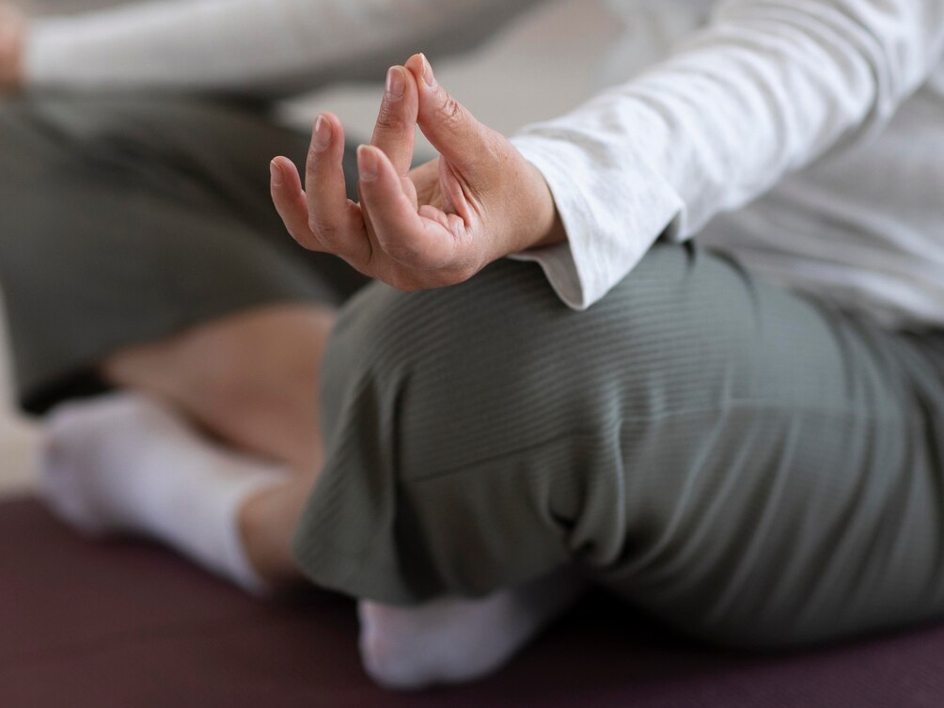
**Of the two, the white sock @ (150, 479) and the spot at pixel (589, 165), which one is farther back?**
The white sock @ (150, 479) is further.

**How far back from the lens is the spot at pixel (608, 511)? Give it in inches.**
46.0 in.

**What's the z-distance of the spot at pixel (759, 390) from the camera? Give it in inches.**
Looks like 46.6 in.

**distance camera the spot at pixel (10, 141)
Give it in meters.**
Somewhere near 1.576 m.

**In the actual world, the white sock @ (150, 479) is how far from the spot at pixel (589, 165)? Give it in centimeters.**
Somewhere around 48.7 cm.

